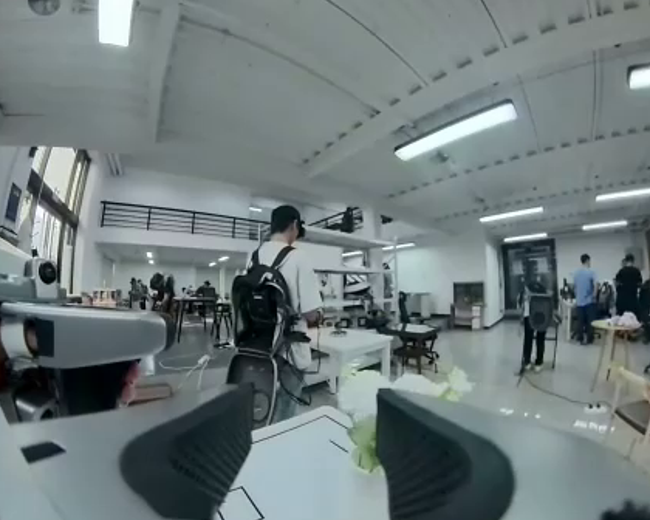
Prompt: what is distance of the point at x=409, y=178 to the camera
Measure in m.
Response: 3.66

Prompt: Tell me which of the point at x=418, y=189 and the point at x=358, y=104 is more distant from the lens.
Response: point at x=418, y=189

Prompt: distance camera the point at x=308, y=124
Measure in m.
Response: 2.38

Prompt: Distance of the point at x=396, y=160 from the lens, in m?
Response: 3.11

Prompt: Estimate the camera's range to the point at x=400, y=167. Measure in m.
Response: 3.32

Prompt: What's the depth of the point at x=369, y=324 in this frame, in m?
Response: 3.17

